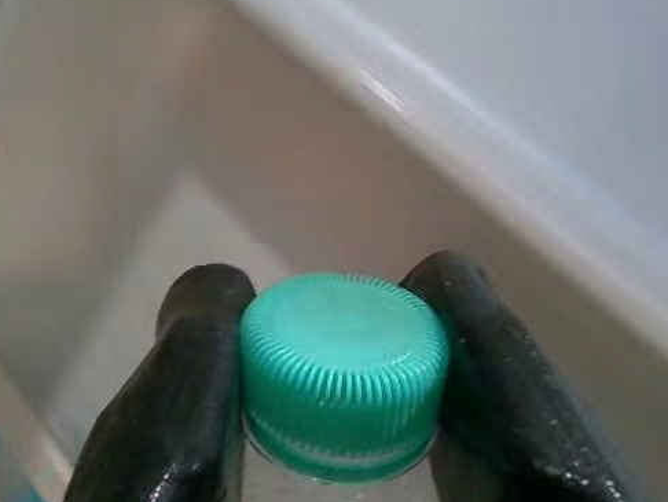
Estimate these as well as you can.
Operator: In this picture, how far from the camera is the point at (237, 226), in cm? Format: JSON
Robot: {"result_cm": 25.5}
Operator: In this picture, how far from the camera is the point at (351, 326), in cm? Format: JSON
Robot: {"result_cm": 7.7}
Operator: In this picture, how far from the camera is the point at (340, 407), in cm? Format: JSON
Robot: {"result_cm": 6.8}
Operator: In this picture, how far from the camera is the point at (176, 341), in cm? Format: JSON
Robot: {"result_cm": 6.9}
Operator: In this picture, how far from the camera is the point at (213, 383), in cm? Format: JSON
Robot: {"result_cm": 6.4}
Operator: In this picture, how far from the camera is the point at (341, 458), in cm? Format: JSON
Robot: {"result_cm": 7.1}
